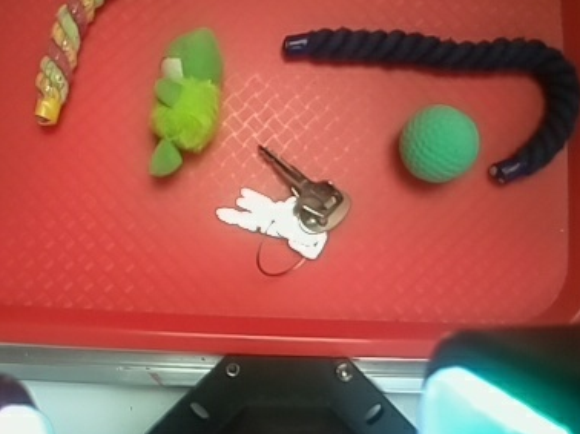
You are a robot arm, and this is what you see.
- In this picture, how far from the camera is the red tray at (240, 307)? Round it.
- 28 centimeters
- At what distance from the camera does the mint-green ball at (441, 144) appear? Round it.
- 26 centimeters
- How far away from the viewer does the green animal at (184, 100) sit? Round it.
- 24 centimeters
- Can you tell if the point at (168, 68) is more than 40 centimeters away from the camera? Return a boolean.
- False
